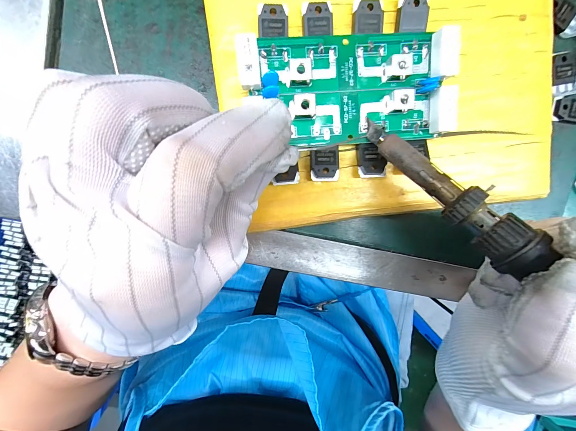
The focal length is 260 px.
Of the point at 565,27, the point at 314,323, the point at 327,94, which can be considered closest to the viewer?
the point at 327,94

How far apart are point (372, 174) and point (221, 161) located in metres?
0.10

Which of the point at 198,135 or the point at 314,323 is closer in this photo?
the point at 198,135

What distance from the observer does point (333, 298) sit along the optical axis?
0.34m

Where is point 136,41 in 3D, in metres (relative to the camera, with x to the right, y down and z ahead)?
(-0.085, -0.098, 0.149)

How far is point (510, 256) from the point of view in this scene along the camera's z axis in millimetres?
104

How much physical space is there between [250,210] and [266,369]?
21.0 cm

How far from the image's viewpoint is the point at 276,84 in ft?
0.43

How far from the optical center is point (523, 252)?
10.1 cm

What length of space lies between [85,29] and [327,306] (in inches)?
13.13

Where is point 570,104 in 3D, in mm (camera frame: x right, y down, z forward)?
(178, -70, 167)

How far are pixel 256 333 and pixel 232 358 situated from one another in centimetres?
3.1

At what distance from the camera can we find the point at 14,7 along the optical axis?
5.36 inches

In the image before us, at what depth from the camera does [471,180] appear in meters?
0.16

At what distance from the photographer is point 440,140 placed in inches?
6.06

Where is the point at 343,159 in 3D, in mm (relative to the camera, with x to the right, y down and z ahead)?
(32, -32, 151)

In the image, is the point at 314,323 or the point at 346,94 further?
the point at 314,323

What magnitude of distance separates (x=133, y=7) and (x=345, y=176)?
0.15 m

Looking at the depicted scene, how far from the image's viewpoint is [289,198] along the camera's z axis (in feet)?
0.50

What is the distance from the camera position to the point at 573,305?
0.294ft

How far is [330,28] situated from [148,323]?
158 mm

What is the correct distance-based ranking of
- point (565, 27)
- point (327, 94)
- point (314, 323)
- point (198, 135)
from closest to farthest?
1. point (198, 135)
2. point (327, 94)
3. point (565, 27)
4. point (314, 323)

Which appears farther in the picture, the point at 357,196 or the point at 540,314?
the point at 357,196
